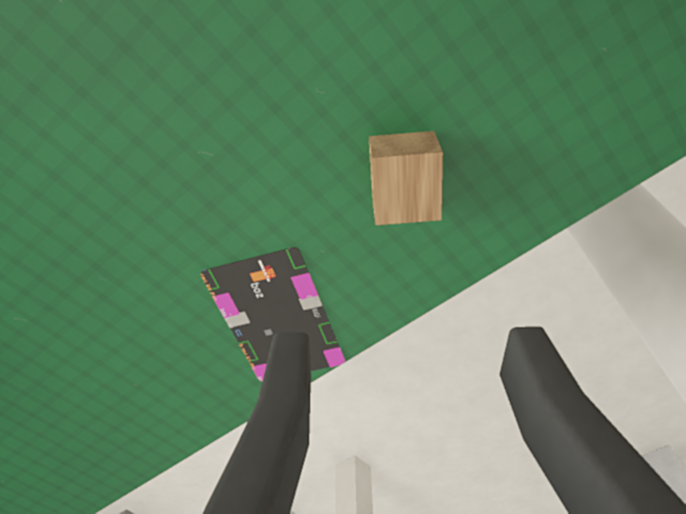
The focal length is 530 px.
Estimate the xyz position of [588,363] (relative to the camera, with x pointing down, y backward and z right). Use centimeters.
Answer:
(30.0, -149.7, 69.1)

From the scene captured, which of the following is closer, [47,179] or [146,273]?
[47,179]

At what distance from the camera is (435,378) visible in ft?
5.008

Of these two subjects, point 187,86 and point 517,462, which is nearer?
point 187,86

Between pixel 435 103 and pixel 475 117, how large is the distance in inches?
0.74

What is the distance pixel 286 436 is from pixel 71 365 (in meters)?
0.258

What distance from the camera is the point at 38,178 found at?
0.245 meters

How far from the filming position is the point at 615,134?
235 millimetres

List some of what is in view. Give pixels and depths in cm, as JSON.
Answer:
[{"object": "block", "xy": [406, 177], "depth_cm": 22.1}, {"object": "card", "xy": [272, 306], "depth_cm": 28.8}]

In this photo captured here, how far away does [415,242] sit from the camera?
0.267 metres

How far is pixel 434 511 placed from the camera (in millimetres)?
1914

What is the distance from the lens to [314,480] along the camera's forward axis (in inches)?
70.93

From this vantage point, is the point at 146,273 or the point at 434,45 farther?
the point at 146,273

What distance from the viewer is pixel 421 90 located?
224 mm

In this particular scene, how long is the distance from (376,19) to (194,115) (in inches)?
3.38

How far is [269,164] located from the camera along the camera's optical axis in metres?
0.242

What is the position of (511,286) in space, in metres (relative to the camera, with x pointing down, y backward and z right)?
(0.074, -1.340, 0.425)

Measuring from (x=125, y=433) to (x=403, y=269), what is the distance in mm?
217
